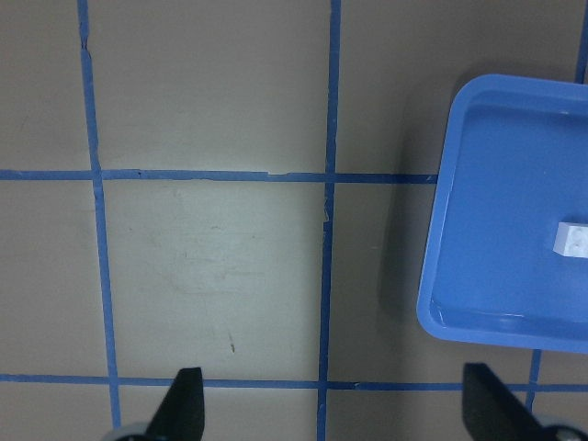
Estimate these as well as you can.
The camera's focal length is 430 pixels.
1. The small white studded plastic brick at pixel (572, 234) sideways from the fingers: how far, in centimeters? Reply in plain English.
The side-to-side move that centers the gripper on the small white studded plastic brick at pixel (572, 234) is 26.9 centimeters to the right.
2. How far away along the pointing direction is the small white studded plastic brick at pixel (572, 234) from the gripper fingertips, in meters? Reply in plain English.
Depth-wise, along the approach, the small white studded plastic brick at pixel (572, 234) lies in front of the fingers by 0.282 meters.
